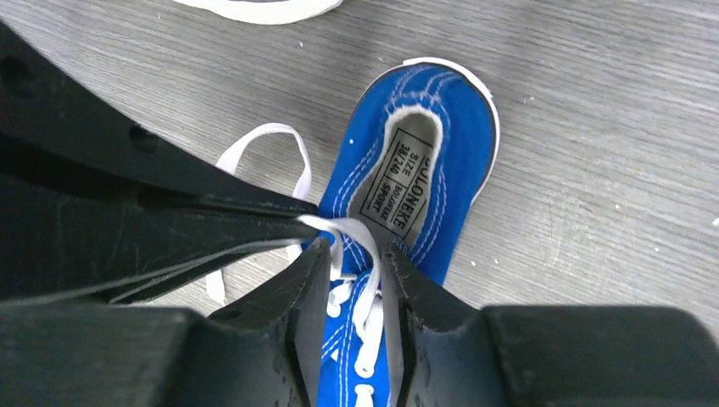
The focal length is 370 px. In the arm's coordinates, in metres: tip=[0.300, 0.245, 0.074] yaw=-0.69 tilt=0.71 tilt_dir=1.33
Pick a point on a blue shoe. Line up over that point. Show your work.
Blue shoe: at (418, 152)
Where the gripper would land: (354, 245)
Offset right in the picture ≈ 0.023 m
Offset up in the picture ≈ 0.038 m
Picture right, in the arm's axes = (cos(yaw), sin(yaw)) = (cos(-0.69), sin(-0.69)) = (0.771, -0.637)
Picture up, in the arm's axes = (-sin(yaw), cos(yaw)) = (0.637, 0.771)
Move = offset right × picture right + offset up × picture up = 0.023 × (0.771, -0.637) + 0.038 × (0.637, 0.771) = (0.042, 0.015) m
Goal = tip + move = (0.300, 0.245) + (0.042, 0.015) = (0.342, 0.260) m
Length of the move = √(0.042² + 0.015²) = 0.045 m
Lined up before the move (within 0.02 m)? 0.045 ≥ 0.02, so no
